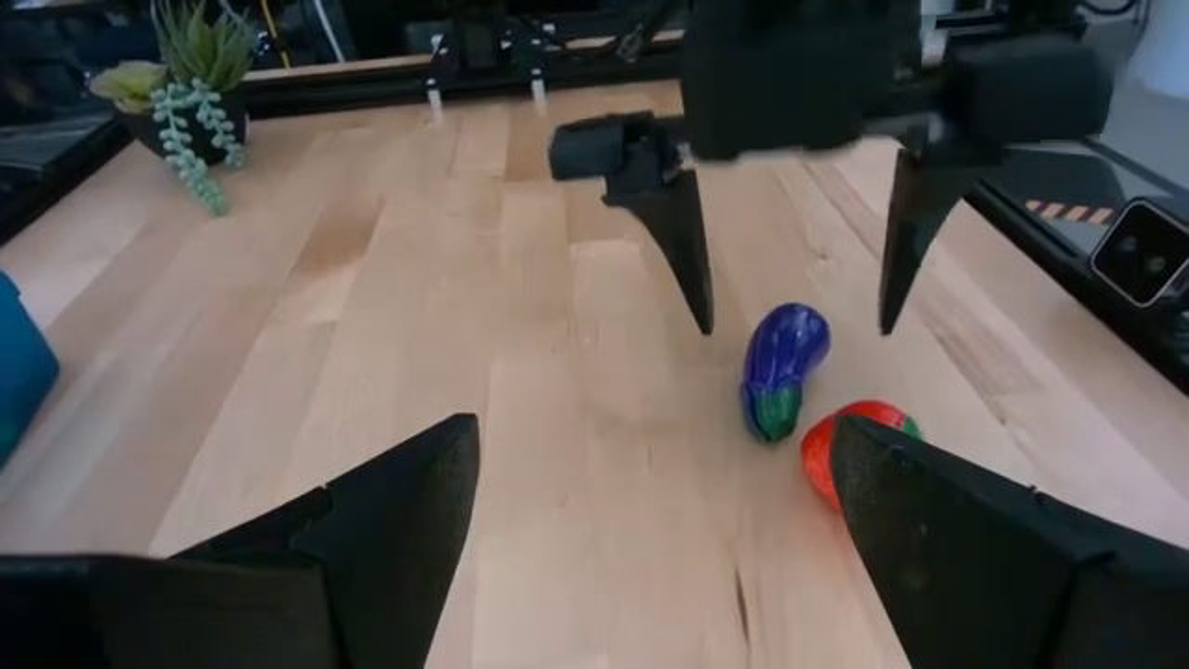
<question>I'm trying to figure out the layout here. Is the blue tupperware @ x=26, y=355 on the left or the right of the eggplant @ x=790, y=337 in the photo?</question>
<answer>left</answer>
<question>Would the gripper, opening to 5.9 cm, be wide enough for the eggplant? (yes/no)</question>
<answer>yes</answer>
